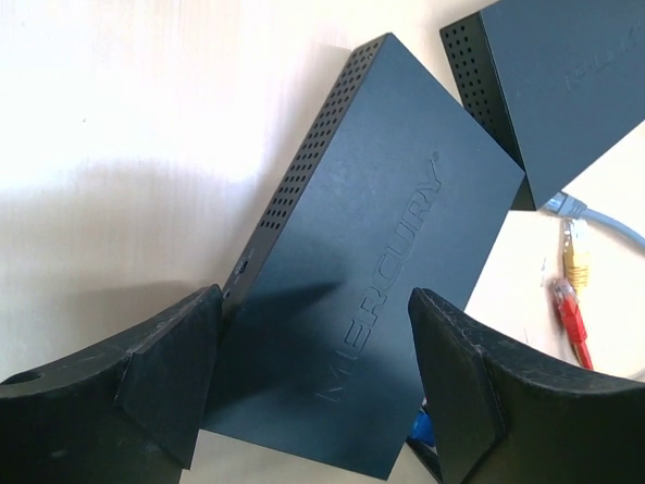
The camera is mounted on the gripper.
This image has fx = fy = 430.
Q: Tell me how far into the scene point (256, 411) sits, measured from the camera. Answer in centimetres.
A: 14.6 centimeters.
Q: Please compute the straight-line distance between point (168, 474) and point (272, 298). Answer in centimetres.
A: 6.0 centimeters.
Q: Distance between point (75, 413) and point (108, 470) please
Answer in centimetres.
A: 1.7 centimeters.
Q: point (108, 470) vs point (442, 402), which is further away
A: Point (442, 402).
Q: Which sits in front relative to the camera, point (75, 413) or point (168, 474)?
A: Point (75, 413).
